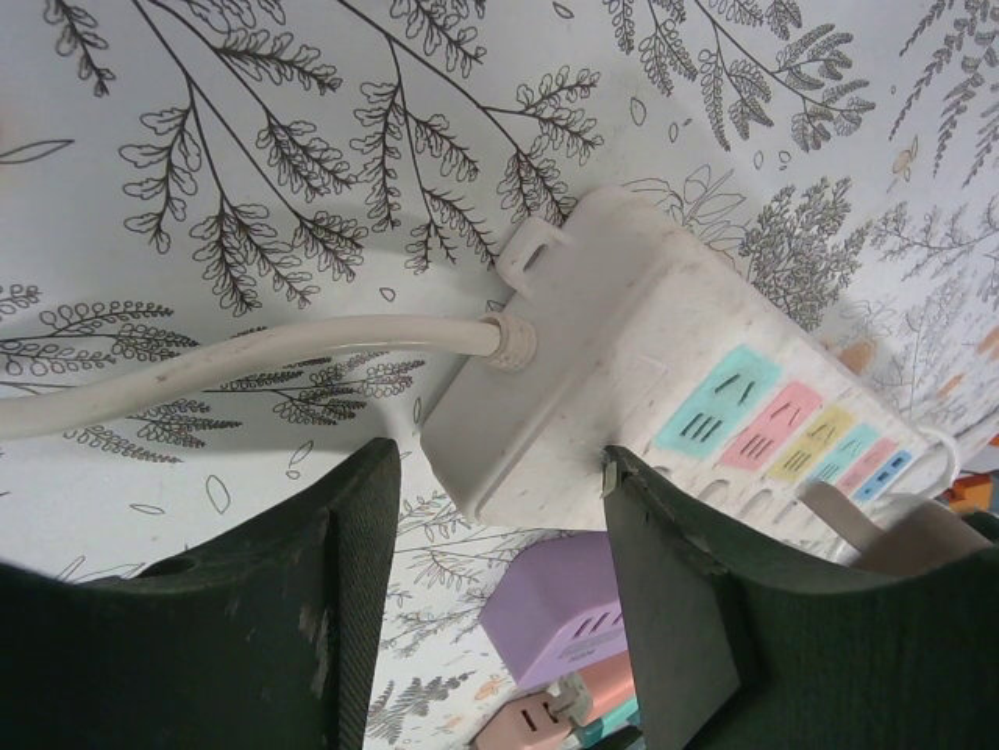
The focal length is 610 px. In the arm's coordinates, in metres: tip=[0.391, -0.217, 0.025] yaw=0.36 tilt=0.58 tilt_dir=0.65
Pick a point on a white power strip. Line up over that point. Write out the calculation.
White power strip: pixel (667, 360)
Where the gripper would land: (498, 453)
Error right in the image ≈ 0.033 m
Error up in the image ≈ 0.026 m
Image right, in the arm's axes = (cos(yaw), sin(yaw)) = (cos(0.36), sin(0.36)) = (0.936, 0.352)
Image up, in the arm's axes = (-sin(yaw), cos(yaw)) = (-0.352, 0.936)
Move = error right × image right + error up × image up = 0.033 × (0.936, 0.352) + 0.026 × (-0.352, 0.936) = (0.022, 0.036) m
New position = tip + move = (0.391, -0.217) + (0.022, 0.036) = (0.413, -0.181) m
Length of the move = √(0.022² + 0.036²) = 0.042 m
Already lined up (within 0.02 m)? 0.042 ≥ 0.02, so no
